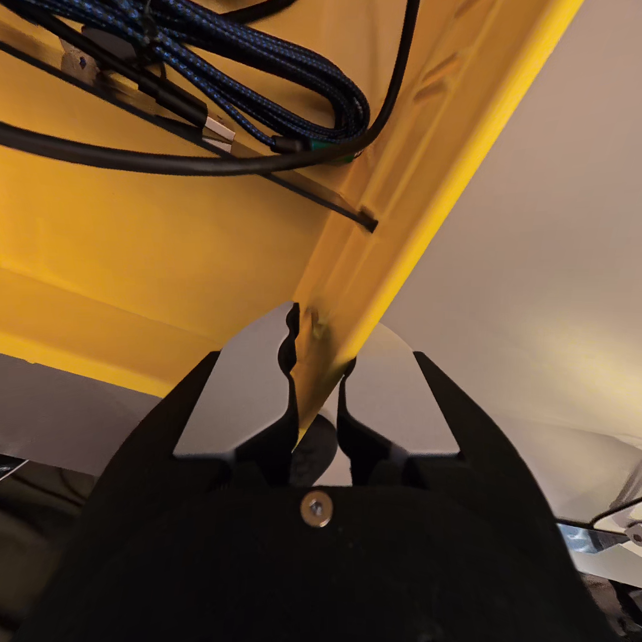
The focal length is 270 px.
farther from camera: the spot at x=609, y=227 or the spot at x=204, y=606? the spot at x=609, y=227
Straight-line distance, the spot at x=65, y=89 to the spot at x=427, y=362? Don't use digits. two hundred thirteen millimetres
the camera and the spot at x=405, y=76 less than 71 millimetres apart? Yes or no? no
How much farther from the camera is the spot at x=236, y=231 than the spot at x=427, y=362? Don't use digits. seventy-seven millimetres
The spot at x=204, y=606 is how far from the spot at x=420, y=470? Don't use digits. forty-five millimetres
